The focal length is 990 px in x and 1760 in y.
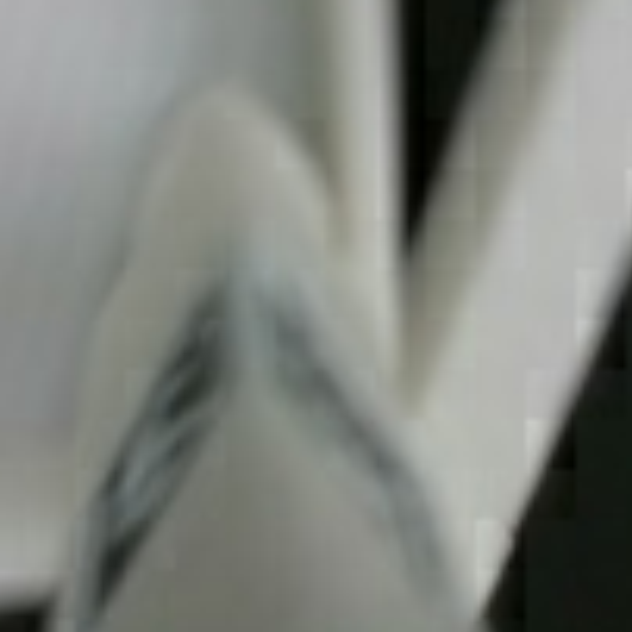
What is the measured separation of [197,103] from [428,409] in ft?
0.17

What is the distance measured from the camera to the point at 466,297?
0.16 meters

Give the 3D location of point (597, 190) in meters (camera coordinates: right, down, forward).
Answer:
(0.045, -0.011, 0.161)

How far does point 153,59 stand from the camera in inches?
6.74

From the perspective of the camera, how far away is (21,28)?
16.7 cm

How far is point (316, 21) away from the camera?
0.575 feet

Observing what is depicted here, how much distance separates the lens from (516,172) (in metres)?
0.16

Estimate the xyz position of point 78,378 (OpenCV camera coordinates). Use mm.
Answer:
(-43, 6, 175)

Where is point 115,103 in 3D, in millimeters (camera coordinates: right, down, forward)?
(-35, -21, 171)

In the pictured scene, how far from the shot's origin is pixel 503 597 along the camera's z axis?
19.6 centimetres

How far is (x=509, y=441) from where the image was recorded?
16.4 cm

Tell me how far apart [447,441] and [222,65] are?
5.4 centimetres

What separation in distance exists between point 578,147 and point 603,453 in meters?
0.05

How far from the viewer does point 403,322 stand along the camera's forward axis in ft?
0.55

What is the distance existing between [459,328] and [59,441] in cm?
7.2

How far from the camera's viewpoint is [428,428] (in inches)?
6.37

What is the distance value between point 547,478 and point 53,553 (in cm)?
9.4

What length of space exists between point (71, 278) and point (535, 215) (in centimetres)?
8.0
